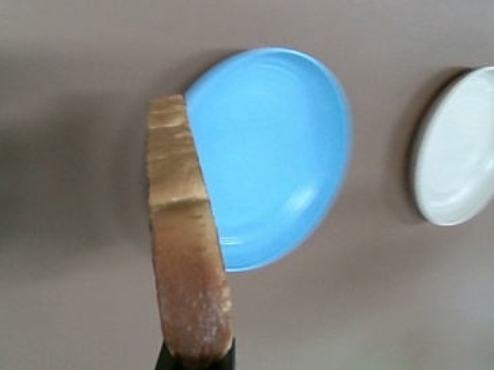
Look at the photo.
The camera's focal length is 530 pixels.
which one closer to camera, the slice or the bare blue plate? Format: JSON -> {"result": "slice"}
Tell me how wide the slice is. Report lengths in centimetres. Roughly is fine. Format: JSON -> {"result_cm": 2}
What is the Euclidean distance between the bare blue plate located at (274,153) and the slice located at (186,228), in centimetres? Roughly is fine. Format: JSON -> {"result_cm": 35}
